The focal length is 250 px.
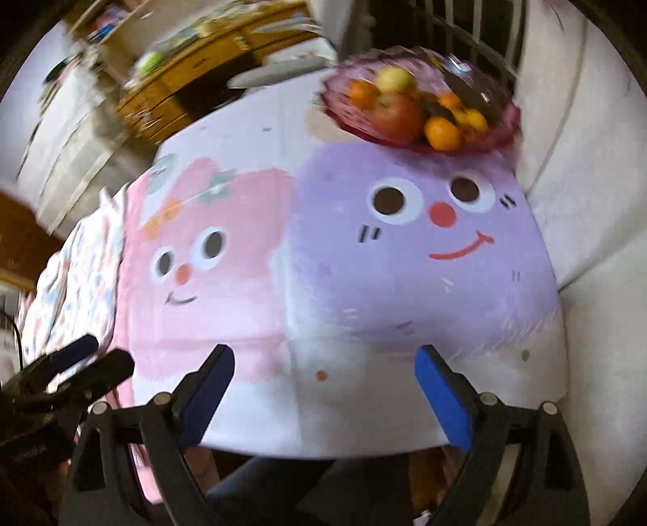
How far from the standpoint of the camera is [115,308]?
21.96 inches

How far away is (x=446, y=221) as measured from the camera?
25.5 cm

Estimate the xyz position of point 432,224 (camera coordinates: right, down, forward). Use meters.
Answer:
(0.124, -0.061, 0.259)

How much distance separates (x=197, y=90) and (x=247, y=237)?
1507mm

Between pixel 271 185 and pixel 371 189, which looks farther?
pixel 271 185

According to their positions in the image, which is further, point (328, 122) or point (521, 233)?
point (328, 122)

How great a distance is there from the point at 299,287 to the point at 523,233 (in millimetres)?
284

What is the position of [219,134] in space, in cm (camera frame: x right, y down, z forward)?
(-21.3, -29.1, 40.6)

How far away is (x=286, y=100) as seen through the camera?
0.383 m

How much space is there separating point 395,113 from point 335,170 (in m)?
0.118

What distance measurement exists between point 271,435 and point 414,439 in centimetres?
16.4

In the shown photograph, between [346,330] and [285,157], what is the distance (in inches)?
10.41

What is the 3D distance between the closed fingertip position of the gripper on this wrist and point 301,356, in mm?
144

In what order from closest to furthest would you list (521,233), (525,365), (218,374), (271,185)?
(218,374)
(525,365)
(521,233)
(271,185)

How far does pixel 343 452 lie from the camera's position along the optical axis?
0.224 m

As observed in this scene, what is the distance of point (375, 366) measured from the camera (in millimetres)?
240

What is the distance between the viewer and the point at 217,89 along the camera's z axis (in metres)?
1.199

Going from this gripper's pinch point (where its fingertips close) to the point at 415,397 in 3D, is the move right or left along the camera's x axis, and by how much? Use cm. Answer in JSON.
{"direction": "right", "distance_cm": 9.3}

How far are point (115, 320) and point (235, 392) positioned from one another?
60.1 cm

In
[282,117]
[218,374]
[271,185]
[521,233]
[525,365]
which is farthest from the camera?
[282,117]

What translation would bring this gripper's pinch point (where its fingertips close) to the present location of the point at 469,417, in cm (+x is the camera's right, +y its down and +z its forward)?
(4.6, 0.9, -6.8)

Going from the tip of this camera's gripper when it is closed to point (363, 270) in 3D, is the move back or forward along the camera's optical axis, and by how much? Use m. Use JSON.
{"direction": "forward", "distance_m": 0.138}

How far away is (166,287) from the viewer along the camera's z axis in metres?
0.340

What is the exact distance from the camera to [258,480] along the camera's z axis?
0.298 meters

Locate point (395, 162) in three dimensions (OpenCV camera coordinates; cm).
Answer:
(9.3, -15.2, 29.0)

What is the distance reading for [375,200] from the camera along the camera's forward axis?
28.4 centimetres
